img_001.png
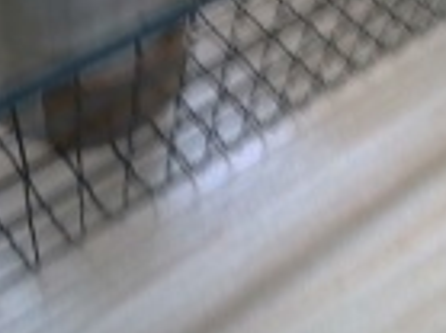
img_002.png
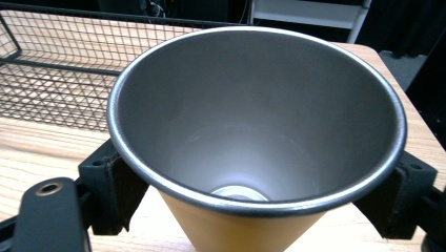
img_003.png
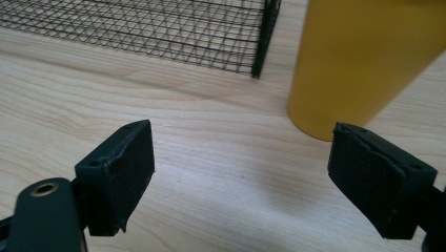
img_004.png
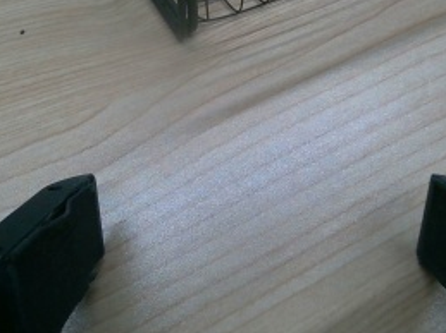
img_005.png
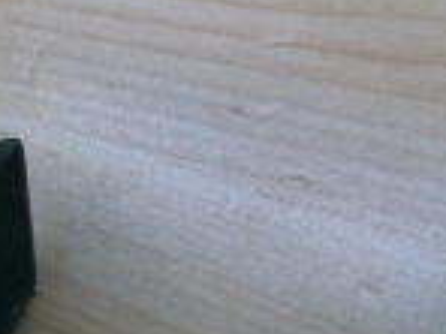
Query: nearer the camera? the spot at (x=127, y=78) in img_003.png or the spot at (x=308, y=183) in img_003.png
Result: spot at (x=308, y=183) in img_003.png
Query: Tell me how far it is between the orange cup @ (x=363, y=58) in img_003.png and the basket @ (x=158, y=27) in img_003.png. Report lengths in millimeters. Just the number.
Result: 224
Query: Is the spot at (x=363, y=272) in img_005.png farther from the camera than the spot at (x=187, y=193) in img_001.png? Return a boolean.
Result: False
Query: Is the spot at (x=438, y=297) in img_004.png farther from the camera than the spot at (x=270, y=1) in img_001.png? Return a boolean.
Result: False
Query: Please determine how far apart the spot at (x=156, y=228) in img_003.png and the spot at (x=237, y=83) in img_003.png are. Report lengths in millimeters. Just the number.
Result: 134
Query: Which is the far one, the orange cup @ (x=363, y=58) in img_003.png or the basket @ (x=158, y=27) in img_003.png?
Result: basket
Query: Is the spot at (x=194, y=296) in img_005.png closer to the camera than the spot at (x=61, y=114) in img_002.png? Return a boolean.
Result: True
